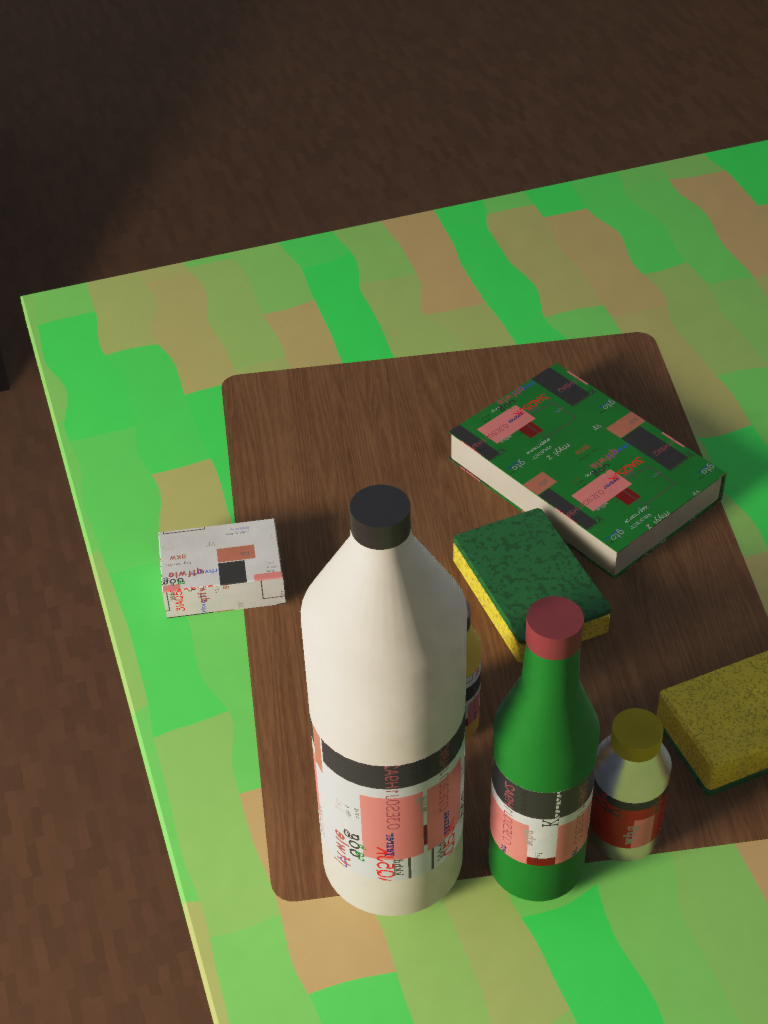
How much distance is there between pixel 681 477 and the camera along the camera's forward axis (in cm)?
120.3

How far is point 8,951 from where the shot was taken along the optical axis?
2002 mm

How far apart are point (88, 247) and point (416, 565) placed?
2373mm

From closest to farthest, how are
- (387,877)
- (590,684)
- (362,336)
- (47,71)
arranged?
(387,877), (590,684), (362,336), (47,71)

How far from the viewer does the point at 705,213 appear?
4.892ft

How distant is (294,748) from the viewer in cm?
107.1

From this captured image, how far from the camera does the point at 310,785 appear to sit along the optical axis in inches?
41.34

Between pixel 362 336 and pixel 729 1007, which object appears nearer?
pixel 729 1007

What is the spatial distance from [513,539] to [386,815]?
1.036 ft

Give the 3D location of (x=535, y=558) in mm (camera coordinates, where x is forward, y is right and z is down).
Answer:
(1151, 109, 33)

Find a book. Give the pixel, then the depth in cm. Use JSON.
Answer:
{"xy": [587, 468], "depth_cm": 121.2}

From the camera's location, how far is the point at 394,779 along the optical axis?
2.886ft

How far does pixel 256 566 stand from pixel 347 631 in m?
0.344

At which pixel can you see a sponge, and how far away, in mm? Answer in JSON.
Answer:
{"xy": [526, 574], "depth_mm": 1141}

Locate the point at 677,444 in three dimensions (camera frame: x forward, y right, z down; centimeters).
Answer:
(122.9, 22.5, -5.2)

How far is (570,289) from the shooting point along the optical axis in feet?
4.643

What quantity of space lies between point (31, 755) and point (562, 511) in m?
1.249

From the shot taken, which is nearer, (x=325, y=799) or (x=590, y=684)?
(x=325, y=799)

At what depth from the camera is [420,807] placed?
2.969ft
